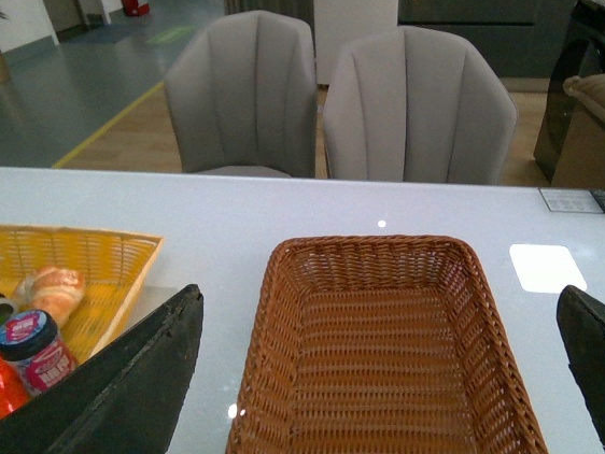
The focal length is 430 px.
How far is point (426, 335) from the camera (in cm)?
49.5
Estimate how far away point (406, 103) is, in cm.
102.8
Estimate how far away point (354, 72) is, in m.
1.011
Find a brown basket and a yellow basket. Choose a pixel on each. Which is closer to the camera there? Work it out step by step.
Brown basket: at (379, 349), depth: about 47.7 cm
Yellow basket: at (113, 260), depth: about 56.7 cm
Comparison: 47.7 < 56.7
Closer: brown basket
